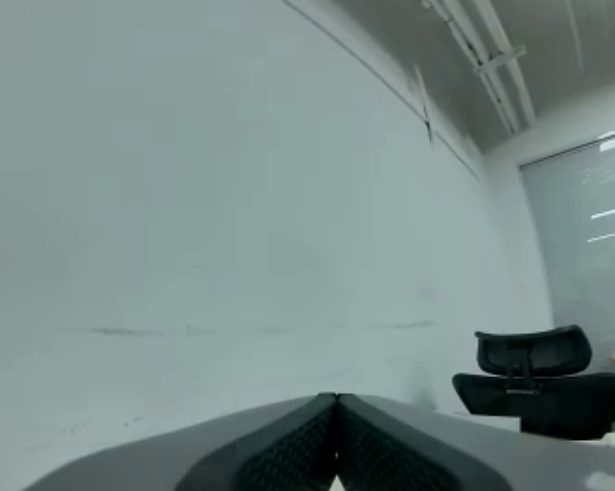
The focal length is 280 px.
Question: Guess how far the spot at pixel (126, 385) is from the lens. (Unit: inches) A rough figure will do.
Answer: 14 inches.

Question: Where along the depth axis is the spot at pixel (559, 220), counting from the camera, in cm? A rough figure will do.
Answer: Its depth is about 184 centimeters.

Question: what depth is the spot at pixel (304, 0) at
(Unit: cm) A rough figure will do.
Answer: Roughly 91 centimeters.

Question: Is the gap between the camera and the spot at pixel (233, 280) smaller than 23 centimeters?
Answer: No

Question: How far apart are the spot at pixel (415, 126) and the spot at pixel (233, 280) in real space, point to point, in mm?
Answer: My estimate is 1217 millimeters.

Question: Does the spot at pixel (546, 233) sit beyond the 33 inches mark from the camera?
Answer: Yes

